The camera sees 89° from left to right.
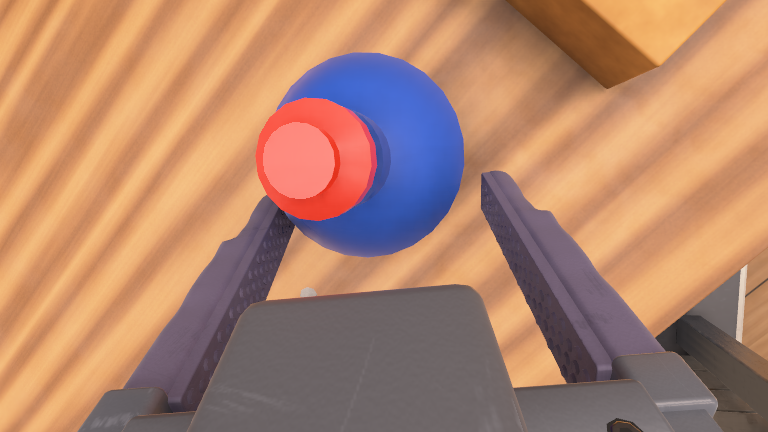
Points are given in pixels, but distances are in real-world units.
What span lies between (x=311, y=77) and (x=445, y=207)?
0.061 metres

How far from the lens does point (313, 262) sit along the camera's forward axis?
0.313 m

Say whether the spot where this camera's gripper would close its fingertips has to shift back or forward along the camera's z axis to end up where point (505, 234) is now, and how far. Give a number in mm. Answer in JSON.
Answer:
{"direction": "back", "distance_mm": 37}

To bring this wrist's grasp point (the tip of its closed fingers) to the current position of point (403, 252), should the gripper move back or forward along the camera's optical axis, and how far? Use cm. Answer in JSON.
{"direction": "forward", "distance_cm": 13.0}

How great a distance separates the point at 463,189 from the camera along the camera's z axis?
0.929 ft

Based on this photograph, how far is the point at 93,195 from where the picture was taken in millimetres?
342

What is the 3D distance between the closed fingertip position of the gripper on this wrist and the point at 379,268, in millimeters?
143

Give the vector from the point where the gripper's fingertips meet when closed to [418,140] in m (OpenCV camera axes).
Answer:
(0.010, -0.015, -0.053)

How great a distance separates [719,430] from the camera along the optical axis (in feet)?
0.204

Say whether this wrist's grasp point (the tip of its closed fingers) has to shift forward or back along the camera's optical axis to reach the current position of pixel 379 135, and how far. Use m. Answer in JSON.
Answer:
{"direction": "back", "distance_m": 0.065}

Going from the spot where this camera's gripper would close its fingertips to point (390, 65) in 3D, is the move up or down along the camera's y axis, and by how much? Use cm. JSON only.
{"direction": "up", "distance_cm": 4.1}

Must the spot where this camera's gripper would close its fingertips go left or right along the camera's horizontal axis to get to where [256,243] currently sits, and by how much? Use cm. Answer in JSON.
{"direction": "left", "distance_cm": 4.3}

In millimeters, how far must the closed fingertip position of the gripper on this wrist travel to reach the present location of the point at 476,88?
145

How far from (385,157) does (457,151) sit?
33mm

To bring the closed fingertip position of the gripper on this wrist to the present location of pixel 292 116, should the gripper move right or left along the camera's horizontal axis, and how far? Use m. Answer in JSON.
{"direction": "left", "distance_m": 0.021}

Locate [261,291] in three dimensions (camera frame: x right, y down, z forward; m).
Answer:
(-0.039, 0.024, 0.127)

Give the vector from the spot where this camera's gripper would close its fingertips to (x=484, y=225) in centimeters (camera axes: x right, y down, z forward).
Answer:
(7.2, 1.4, 11.6)

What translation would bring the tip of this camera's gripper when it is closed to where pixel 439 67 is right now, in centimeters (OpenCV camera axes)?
(3.8, -9.6, 10.5)

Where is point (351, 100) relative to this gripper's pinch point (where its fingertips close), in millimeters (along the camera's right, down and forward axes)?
(-10, -27, -54)

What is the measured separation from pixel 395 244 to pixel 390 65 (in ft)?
0.191
